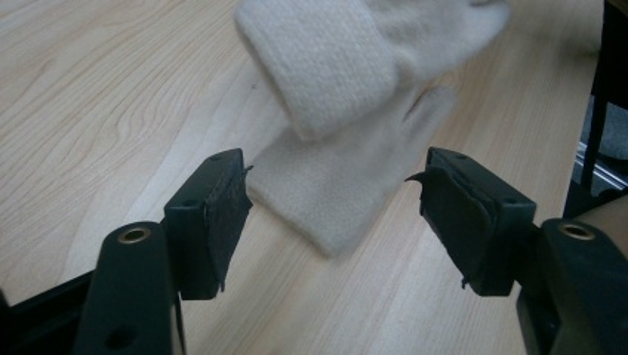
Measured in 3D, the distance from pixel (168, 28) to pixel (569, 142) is 33.0 cm.
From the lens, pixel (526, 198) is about 7.5 cm away.
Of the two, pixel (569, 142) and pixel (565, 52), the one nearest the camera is pixel (569, 142).
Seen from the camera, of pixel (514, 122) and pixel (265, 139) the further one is pixel (514, 122).
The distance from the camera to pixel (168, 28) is 24.5 cm.
